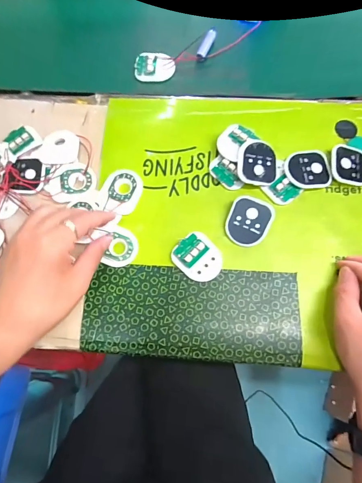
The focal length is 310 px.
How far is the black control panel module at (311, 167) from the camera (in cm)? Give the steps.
Edge pixels: (284, 170), (329, 170)
True size ~ 5.7 cm
Size in the image = 329 - 284 = 45 px
Depth = focal length * true size / size in the image = 310 * 5.7 / 45 = 39.3 cm
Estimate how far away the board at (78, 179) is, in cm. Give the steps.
Edge pixels: (59, 182), (92, 182)
True size ~ 4.2 cm
Size in the image = 92 - 59 = 33 px
Depth = focal length * true size / size in the image = 310 * 4.2 / 33 = 39.5 cm
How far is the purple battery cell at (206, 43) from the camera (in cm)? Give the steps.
Edge pixels: (213, 29), (199, 61)
True size ~ 5.3 cm
Size in the image = sqrt((213 - 199)**2 + (61 - 29)**2) = 35 px
Depth = focal length * true size / size in the image = 310 * 5.3 / 35 = 46.9 cm
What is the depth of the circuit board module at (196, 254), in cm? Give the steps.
Edge pixels: (180, 240), (216, 276)
True size ~ 6.1 cm
Size in the image = sqrt((216 - 180)**2 + (276 - 240)**2) = 51 px
Depth = focal length * true size / size in the image = 310 * 6.1 / 51 = 37.1 cm
